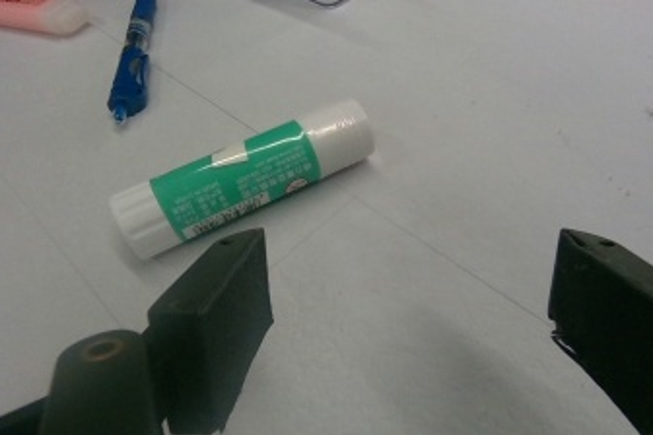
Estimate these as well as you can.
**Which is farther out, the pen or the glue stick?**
The pen lies farther out.

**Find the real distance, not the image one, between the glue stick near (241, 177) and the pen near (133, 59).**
Straight line: 131 mm.

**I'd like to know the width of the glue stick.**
I'd put it at 24 mm.

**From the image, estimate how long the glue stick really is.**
Looks like 96 mm.

